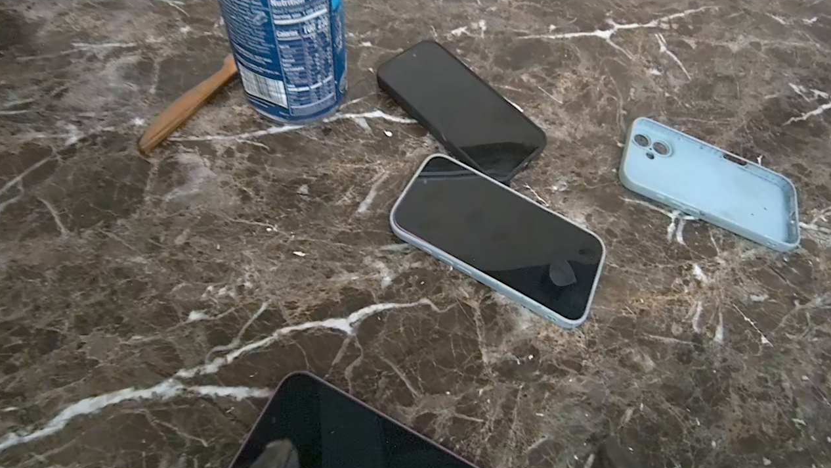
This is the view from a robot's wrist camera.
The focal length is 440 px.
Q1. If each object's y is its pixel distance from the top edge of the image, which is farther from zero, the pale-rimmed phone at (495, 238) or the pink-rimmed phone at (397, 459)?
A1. the pink-rimmed phone

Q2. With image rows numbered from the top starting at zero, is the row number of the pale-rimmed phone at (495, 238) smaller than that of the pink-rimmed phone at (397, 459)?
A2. yes

